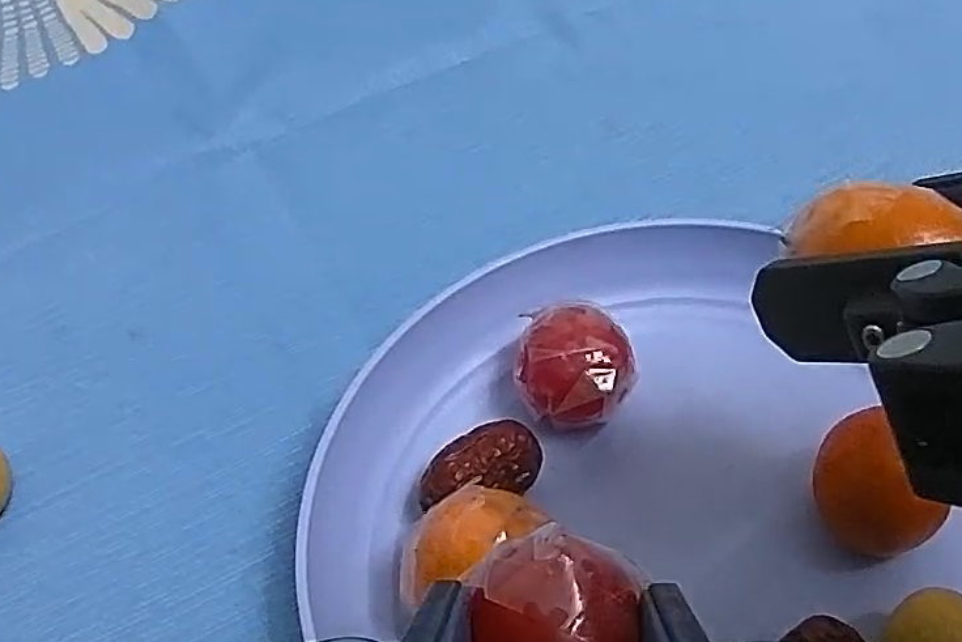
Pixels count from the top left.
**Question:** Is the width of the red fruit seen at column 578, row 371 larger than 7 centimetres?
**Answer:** No

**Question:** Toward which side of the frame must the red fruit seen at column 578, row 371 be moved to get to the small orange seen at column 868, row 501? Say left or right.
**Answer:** Right

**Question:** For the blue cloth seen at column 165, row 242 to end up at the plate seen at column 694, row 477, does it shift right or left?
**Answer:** Right

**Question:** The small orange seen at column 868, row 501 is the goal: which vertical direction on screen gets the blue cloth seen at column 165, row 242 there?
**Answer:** Down

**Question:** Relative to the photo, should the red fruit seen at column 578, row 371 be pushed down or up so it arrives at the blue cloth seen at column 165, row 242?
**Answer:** Up

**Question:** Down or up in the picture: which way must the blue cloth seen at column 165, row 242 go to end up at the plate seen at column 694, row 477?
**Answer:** Down

